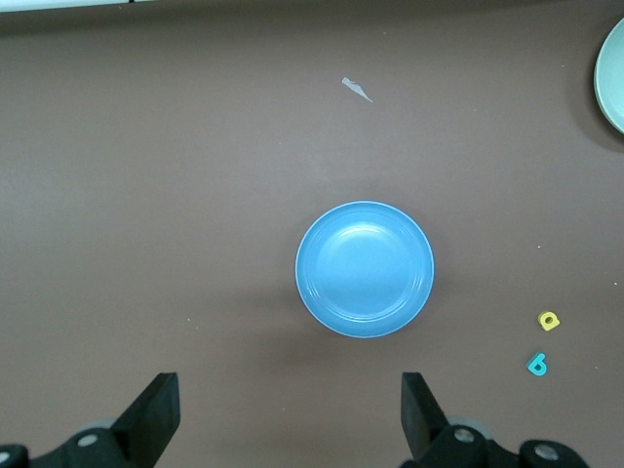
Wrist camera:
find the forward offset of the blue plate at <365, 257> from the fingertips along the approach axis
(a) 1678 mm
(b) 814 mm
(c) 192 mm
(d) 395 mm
d
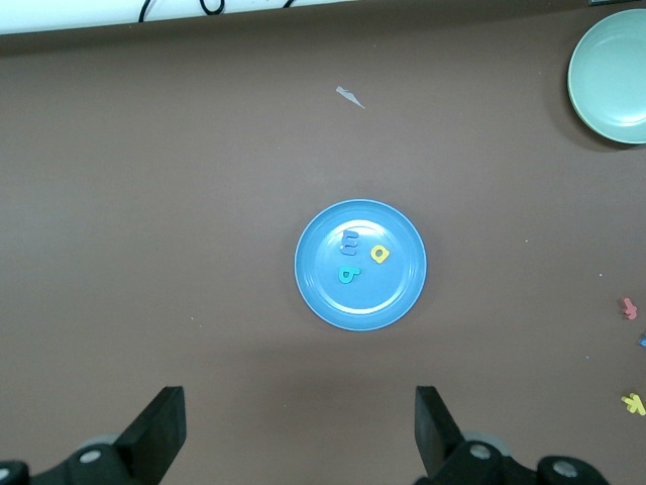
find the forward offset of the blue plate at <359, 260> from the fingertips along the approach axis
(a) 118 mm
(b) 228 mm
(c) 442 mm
c
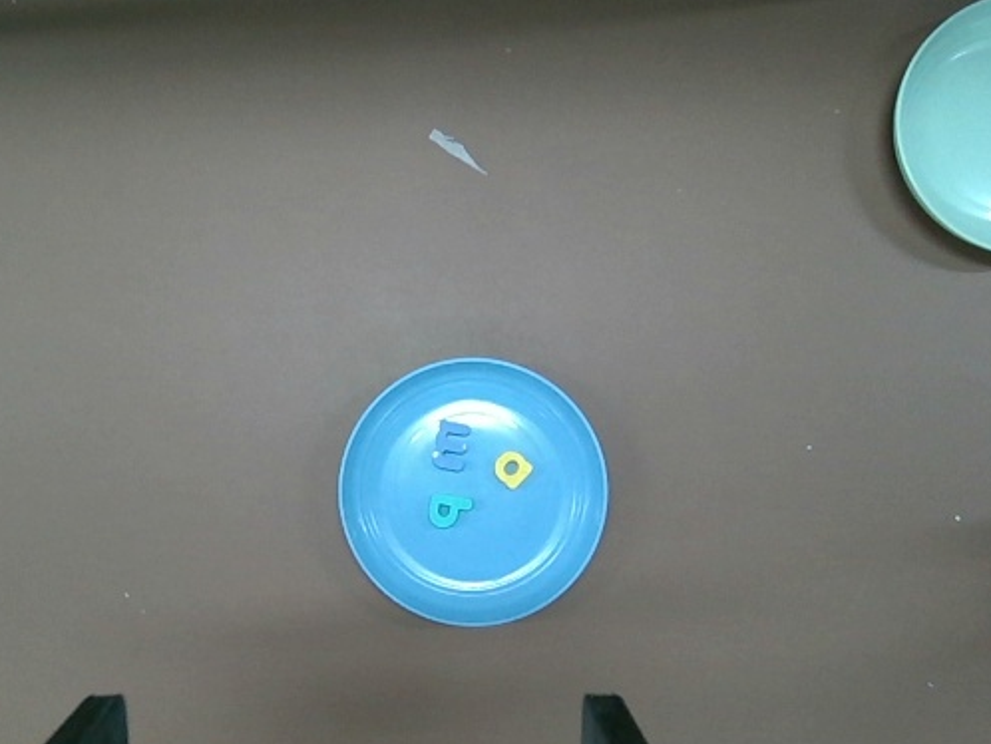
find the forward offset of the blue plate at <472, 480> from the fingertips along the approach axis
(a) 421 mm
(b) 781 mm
a
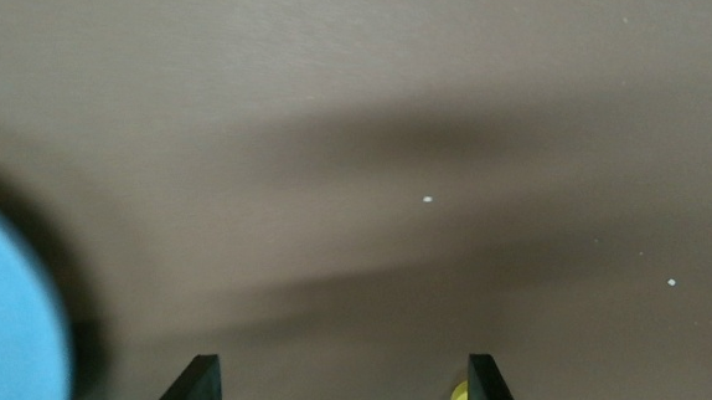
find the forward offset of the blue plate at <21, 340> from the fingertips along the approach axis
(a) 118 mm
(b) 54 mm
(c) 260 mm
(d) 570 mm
b
